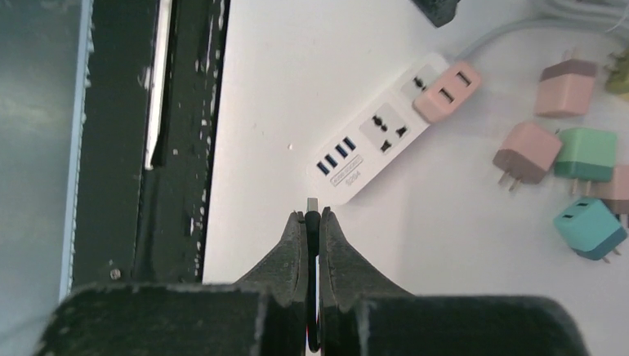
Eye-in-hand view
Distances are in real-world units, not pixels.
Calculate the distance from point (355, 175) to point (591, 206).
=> Approx. 8.8 in.
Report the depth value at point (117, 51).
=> Approx. 12.7 in.
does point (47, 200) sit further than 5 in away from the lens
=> Yep.
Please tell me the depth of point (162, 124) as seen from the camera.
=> Approx. 13.1 in.
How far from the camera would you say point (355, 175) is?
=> Approx. 12.1 in.
